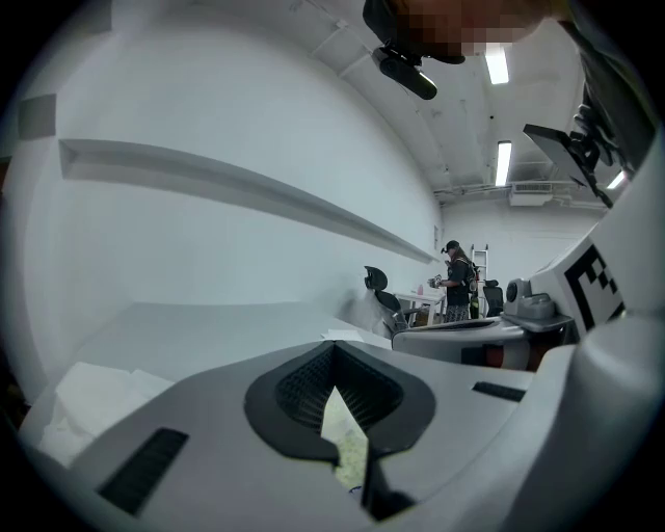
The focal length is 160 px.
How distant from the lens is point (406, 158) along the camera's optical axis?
6.800 ft

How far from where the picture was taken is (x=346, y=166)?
3.840 feet

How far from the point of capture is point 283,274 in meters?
1.026

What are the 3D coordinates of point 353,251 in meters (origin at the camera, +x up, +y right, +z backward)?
(0.126, 0.201, -1.505)

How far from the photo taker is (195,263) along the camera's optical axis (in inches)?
26.34

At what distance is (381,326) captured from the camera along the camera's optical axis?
1.154 m

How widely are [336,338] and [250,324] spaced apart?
361 mm

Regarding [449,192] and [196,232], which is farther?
[449,192]

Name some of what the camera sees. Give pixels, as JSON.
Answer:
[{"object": "person", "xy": [455, 283]}]

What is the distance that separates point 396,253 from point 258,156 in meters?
1.976

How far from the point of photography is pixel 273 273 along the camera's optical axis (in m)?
0.978

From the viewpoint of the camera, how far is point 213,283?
0.735 m

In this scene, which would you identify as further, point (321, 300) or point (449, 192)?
point (449, 192)

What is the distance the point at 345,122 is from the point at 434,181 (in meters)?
2.731

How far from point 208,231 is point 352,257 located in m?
1.173

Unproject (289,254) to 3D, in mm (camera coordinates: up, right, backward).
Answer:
(75, -300, -1051)

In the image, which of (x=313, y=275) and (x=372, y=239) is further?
(x=372, y=239)

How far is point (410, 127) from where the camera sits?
166.8 centimetres
